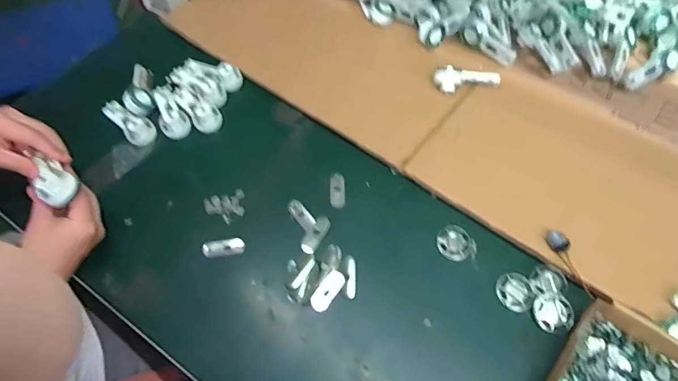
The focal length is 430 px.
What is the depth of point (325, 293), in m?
0.499
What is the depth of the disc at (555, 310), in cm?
47.0
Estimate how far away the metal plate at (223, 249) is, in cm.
53.3
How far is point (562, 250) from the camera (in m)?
0.471
